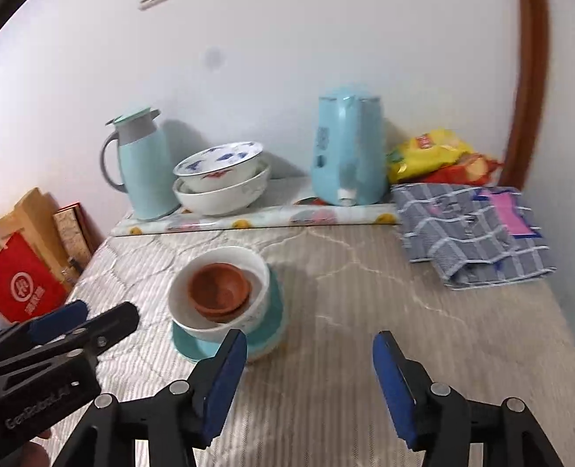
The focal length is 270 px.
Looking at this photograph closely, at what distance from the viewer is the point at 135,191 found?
1.691 feet

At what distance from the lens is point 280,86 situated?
0.51 m

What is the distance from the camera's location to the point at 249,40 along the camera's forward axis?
1.461ft

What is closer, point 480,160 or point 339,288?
point 339,288

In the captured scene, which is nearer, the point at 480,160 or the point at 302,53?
the point at 480,160

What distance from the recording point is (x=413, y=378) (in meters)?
0.07

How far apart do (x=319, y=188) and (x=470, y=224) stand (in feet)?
0.91

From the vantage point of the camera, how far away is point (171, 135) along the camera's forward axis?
58.1cm

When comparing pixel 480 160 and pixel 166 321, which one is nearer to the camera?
pixel 166 321

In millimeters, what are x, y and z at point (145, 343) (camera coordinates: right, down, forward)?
(-205, 147, 320)

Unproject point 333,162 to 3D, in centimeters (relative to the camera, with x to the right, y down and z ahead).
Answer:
(7.5, -12.2, 44.3)

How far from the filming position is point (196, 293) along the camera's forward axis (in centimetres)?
29.1

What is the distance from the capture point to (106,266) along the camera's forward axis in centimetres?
46.3

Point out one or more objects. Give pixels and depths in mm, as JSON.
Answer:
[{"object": "white bowl", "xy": [256, 270], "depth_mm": 311}, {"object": "blue kettle", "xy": [346, 143], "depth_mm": 365}, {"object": "teal plate", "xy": [270, 324], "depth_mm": 280}, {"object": "checked cloth", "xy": [471, 235], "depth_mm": 349}, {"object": "light blue jug", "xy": [142, 165], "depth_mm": 490}]

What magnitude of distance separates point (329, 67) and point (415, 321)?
0.49m

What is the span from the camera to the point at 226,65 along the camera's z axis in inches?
18.92

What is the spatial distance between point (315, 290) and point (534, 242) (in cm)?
38.1

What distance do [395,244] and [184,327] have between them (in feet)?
1.08
